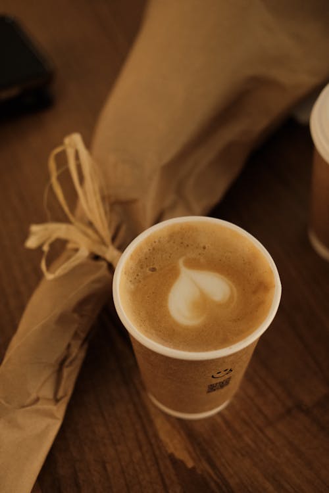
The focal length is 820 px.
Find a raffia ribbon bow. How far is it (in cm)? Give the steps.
Location: (91, 208)
Opposite edges: (72, 267), (77, 133)
Size in the image = √((77 − 72)² + (267 − 133)²) = 134 px
Actual size ≈ 7.7 cm
Depth = focal length × actual size ÷ size in the image = 820 × 7.7 ÷ 134 = 47.1 cm
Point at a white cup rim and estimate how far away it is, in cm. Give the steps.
Location: (178, 351)
Opposite edges: (114, 285), (277, 309)
Size in the image = √((277 − 114)² + (309 − 285)²) = 165 px
Actual size ≈ 7.8 cm
Depth = focal length × actual size ÷ size in the image = 820 × 7.8 ÷ 165 = 38.8 cm
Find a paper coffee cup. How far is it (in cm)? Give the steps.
Location: (192, 368)
Opposite edges: (190, 216), (192, 417)
Size in the image = √((192 − 190)² + (417 − 216)²) = 201 px
Actual size ≈ 10.1 cm
Depth = focal length × actual size ÷ size in the image = 820 × 10.1 ÷ 201 = 41.2 cm
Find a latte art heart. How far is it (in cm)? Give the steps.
Location: (196, 294)
Opposite edges: (170, 312), (222, 276)
Size in the image = √((222 − 170)² + (312 − 276)²) = 63 px
Actual size ≈ 3.3 cm
Depth = focal length × actual size ÷ size in the image = 820 × 3.3 ÷ 63 = 43.0 cm
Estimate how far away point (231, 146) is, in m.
0.522
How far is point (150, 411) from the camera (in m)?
0.462
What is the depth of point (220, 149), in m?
0.517
